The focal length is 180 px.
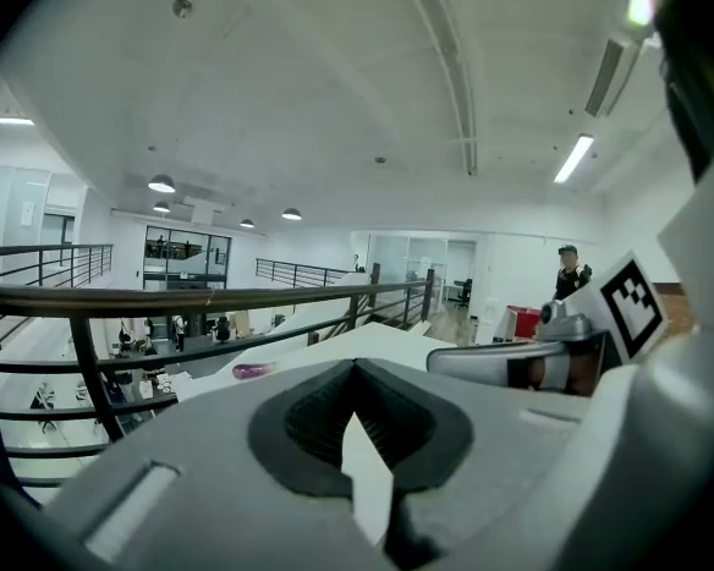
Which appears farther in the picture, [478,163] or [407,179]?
[407,179]

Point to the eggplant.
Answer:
[253,369]

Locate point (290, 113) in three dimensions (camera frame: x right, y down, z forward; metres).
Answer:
(-1.125, -2.898, 2.264)

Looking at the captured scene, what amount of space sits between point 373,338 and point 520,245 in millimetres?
3946

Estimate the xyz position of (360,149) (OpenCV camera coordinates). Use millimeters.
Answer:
(72, -2838, 3290)

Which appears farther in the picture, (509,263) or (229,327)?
(229,327)

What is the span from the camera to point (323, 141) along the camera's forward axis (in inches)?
120.45

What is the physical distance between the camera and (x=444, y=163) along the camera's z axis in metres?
3.301

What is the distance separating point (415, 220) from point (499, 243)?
197.6 centimetres

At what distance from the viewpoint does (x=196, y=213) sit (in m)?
4.347

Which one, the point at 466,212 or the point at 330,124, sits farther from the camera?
the point at 466,212

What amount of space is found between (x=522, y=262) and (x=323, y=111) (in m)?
4.692

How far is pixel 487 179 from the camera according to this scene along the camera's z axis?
3176 mm

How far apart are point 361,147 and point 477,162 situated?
236.2cm

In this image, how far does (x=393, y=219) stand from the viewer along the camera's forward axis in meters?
4.453

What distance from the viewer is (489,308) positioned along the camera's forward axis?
2.978 m

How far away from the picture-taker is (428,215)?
4.017m

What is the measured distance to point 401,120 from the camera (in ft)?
7.676

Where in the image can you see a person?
(569,273)
